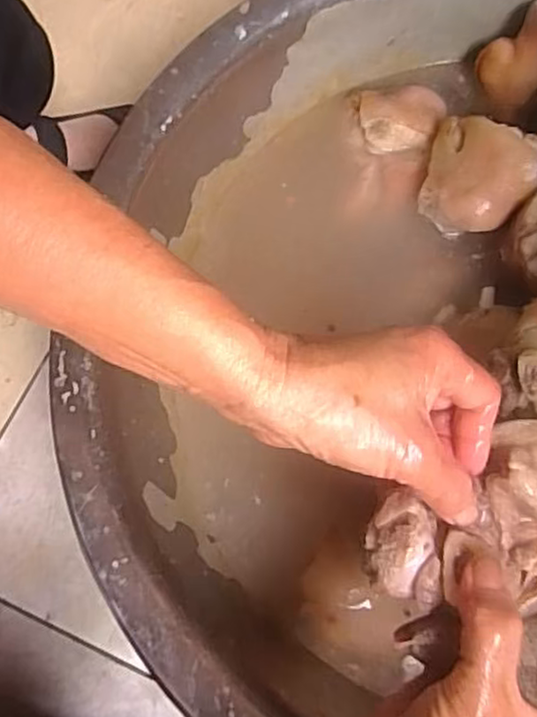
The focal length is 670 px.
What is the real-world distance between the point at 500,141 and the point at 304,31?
15.3 centimetres

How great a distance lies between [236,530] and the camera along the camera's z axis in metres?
0.422

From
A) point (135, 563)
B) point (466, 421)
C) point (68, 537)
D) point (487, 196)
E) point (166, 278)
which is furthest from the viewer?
point (68, 537)

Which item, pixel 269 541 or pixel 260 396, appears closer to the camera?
pixel 260 396

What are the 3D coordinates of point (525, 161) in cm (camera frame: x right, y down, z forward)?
(16.1, -12.3, 39.8)

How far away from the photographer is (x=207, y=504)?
42.7 centimetres

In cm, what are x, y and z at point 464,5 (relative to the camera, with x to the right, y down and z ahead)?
(14.0, -25.4, 45.3)

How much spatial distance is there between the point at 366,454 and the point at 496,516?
0.074 meters

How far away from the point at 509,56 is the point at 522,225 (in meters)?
0.130

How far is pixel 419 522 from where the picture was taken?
0.902ft

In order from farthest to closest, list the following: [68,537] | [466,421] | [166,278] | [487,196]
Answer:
[68,537], [487,196], [466,421], [166,278]

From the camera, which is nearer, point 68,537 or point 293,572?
point 293,572

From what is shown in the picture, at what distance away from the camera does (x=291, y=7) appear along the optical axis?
42.6cm

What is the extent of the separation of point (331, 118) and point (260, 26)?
0.092 metres

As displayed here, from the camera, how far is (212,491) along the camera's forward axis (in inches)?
17.00

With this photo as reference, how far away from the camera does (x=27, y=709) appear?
484 millimetres

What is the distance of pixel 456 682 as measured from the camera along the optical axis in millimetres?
245

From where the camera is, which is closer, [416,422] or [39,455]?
[416,422]

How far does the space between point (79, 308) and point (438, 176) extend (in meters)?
0.294

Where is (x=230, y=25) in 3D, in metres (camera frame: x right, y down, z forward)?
(-0.024, -0.217, 0.424)

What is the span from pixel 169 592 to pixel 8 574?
8.81 inches

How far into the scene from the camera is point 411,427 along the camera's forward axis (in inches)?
9.72

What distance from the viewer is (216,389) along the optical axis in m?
0.240
